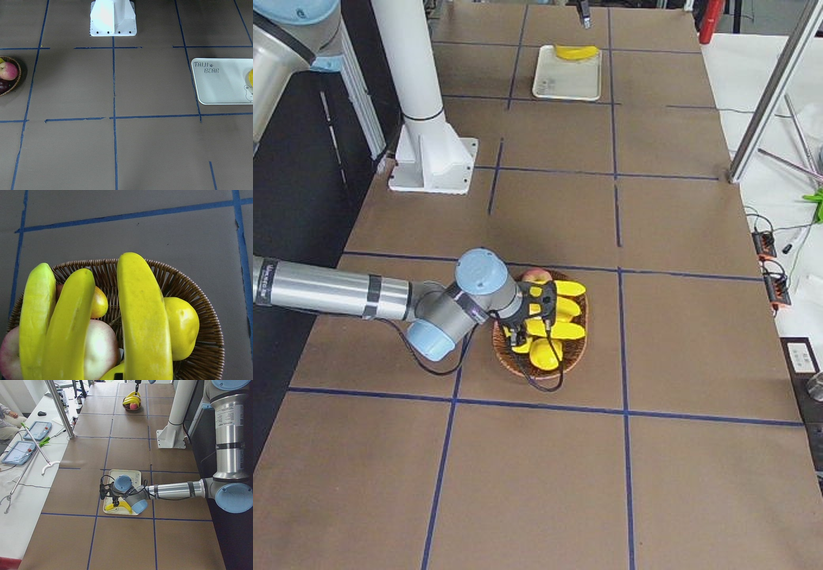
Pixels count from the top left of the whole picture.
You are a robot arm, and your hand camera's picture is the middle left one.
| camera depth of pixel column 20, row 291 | 34.9 cm |
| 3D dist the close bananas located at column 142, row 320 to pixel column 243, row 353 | 20.8 cm |
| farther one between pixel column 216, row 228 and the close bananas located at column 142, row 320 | Pixel column 216, row 228 |
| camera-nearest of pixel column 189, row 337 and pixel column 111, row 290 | Pixel column 189, row 337 |
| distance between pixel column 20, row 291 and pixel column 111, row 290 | 18.7 cm |
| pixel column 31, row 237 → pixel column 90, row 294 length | 23.6 cm |
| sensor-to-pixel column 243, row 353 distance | 24.8 cm |
